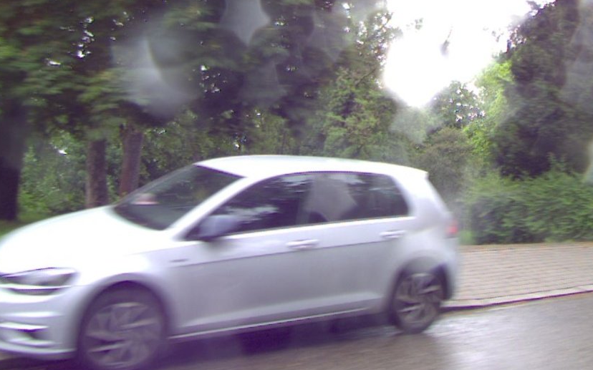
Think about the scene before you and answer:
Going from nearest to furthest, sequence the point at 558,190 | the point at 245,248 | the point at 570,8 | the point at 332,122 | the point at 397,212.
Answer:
the point at 245,248
the point at 397,212
the point at 558,190
the point at 570,8
the point at 332,122

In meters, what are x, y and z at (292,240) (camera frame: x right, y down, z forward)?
(-0.03, 0.41, 5.64)

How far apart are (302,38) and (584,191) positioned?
6211mm

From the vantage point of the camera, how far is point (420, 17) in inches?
1758

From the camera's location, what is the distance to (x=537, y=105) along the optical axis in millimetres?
13807

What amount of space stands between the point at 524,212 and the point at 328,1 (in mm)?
5479

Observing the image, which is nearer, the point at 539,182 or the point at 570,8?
the point at 539,182

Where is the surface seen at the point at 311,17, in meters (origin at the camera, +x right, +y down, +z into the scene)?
(0.22, -2.29, 9.86)

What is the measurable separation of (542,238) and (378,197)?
6901mm

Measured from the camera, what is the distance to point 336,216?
19.0 ft

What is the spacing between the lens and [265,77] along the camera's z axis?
10044 mm

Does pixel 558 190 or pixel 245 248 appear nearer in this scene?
pixel 245 248

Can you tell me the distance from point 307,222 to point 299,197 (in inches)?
10.4

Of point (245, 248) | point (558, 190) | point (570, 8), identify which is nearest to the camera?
point (245, 248)

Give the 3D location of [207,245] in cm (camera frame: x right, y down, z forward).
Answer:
(-66, 42, 528)

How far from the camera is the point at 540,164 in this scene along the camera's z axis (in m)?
16.1

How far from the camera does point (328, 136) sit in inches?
1717

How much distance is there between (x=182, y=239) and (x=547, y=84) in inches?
422

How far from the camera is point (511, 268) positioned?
30.1 ft

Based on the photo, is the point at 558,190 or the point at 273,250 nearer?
the point at 273,250

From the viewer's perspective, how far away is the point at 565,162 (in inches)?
547

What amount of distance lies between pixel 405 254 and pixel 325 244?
0.80 metres

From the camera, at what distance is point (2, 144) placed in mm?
15543
